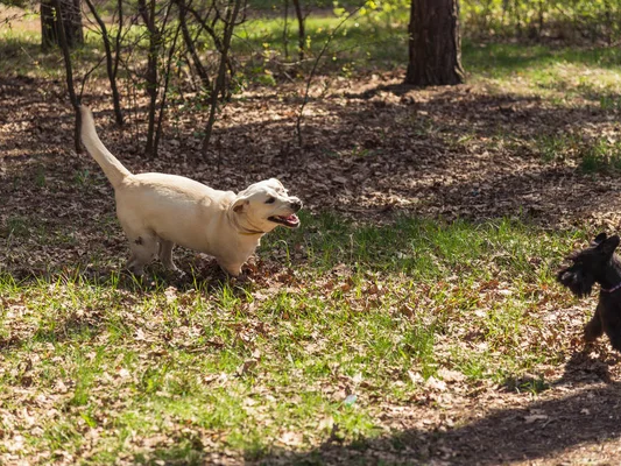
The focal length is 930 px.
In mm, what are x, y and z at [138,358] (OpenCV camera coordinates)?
(-1182, 859, 6404)

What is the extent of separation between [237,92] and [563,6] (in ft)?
40.0

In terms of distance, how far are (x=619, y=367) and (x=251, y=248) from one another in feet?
9.75

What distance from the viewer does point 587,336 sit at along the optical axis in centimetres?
639

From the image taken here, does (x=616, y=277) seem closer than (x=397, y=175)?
Yes

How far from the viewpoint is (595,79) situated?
53.5ft

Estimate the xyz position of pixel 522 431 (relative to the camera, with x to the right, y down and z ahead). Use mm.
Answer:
(1273, 1193, 5569)

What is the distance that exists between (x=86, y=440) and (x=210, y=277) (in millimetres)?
2642

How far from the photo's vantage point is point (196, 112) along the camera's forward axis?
1268 cm

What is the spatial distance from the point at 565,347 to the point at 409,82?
9.53 metres

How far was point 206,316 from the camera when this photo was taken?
23.2 feet

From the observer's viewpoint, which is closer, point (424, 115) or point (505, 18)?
point (424, 115)

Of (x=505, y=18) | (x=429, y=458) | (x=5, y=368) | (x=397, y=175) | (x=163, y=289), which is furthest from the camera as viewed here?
(x=505, y=18)

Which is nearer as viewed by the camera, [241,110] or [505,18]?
[241,110]

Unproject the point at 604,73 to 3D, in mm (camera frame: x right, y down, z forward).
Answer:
(5342, -2894, 16850)

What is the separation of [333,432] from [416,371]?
1064 mm

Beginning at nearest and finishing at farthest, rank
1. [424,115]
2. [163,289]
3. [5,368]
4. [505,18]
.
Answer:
1. [5,368]
2. [163,289]
3. [424,115]
4. [505,18]

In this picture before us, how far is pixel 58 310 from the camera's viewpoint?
710cm

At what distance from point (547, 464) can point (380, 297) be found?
8.41 ft

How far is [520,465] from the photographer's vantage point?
17.0 ft

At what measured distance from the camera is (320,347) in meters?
6.67

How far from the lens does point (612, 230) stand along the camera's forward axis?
29.1 ft

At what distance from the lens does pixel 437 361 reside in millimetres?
6470
